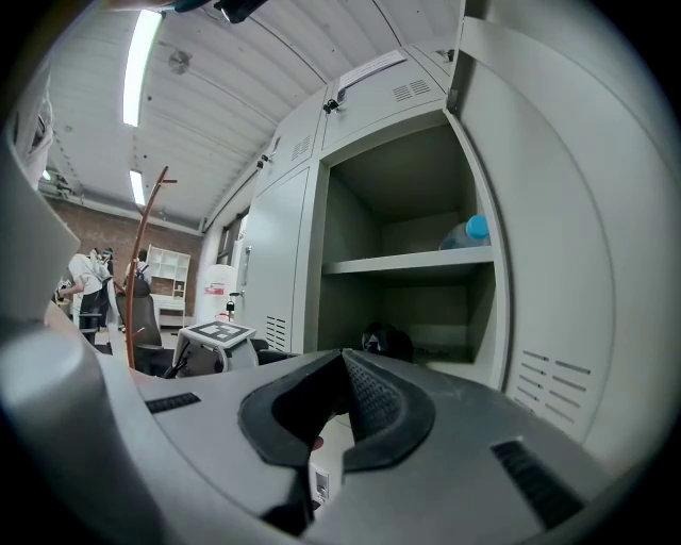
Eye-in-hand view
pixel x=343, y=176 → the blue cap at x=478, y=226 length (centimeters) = 30
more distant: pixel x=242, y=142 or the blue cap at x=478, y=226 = pixel x=242, y=142
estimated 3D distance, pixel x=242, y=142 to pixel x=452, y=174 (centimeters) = 252
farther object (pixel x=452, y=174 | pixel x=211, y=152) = pixel x=211, y=152
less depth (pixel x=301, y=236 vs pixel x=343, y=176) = pixel x=301, y=236
